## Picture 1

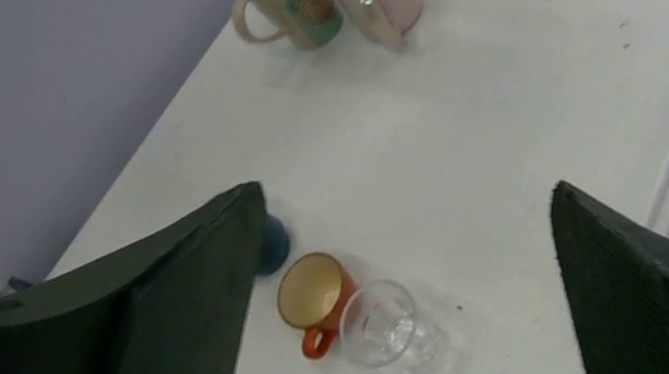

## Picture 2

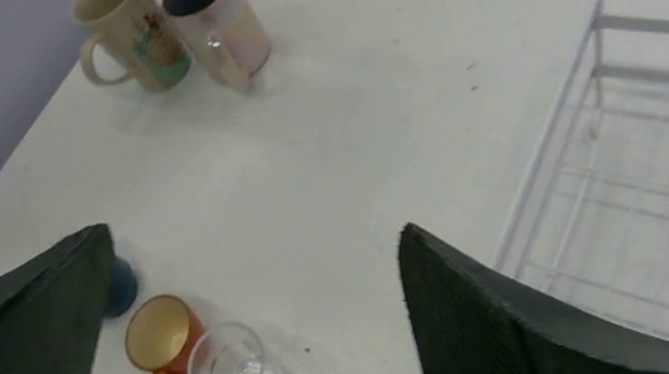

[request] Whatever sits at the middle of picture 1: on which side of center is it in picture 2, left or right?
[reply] left
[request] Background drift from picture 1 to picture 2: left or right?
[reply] left
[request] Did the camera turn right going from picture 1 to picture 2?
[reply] yes
